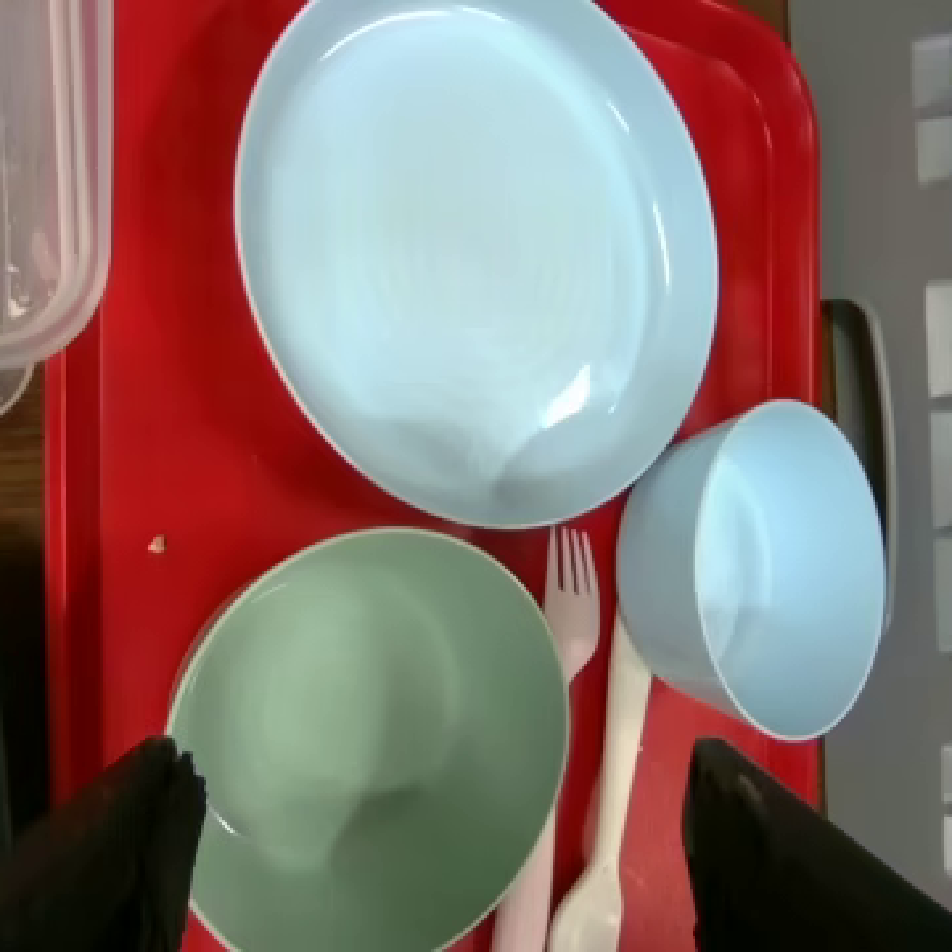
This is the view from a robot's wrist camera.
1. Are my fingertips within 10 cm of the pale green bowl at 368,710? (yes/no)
No
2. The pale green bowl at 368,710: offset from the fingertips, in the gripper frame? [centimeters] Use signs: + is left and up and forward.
[+2.3, -11.3, +14.1]
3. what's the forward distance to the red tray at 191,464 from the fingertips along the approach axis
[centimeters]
15.1
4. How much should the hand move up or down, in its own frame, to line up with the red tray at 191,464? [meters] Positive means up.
-0.032
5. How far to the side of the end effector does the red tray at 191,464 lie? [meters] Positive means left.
+0.071
